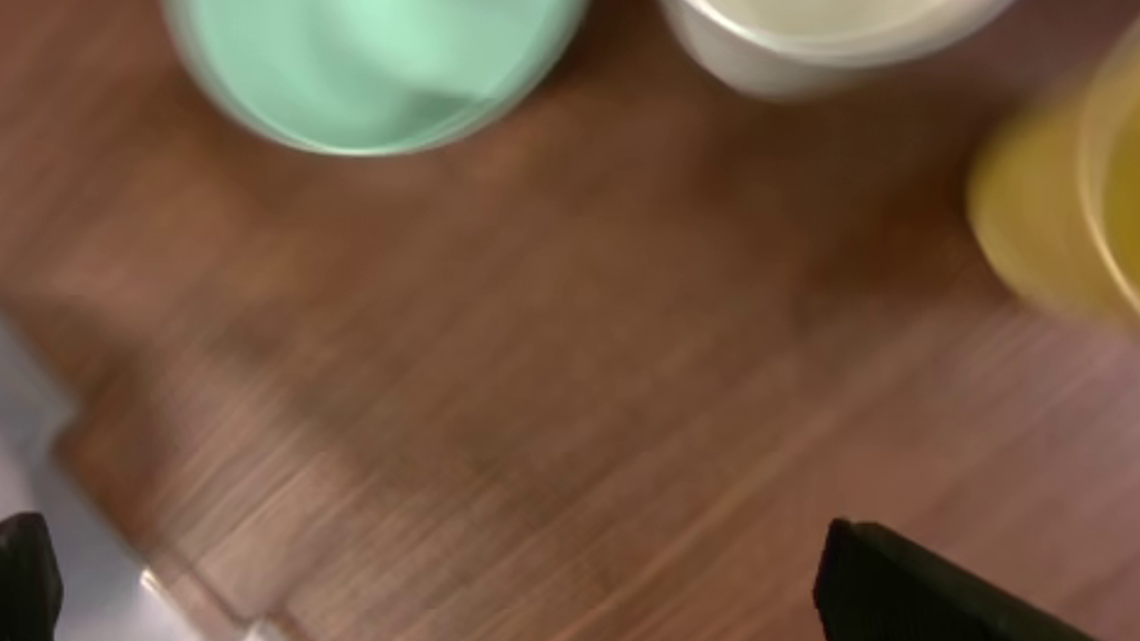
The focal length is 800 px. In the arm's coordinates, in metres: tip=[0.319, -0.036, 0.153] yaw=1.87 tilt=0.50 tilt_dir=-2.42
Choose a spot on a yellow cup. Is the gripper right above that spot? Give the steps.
Yellow cup: pixel (1138, 170)
Going straight down, the gripper lands at: (571, 386)
Offset right in the image: about 0.156 m
Offset up in the image: about 0.066 m
Image right, in the arm's axes = (cos(yaw), sin(yaw)) = (cos(1.87), sin(1.87)) = (-0.295, 0.956)
Image up, in the arm's axes = (-sin(yaw), cos(yaw)) = (-0.956, -0.295)
Move = offset right * image right + offset up * image up = 0.156 * (-0.295, 0.956) + 0.066 * (-0.956, -0.295) = (-0.109, 0.130) m
Goal = tip + move = (0.319, -0.036) + (-0.109, 0.130) = (0.210, 0.094) m
Distance to move = sqrt((-0.109)^2 + 0.130^2) = 0.170 m
Lined up (within 0.02 m)? 0.170 >= 0.02, so no
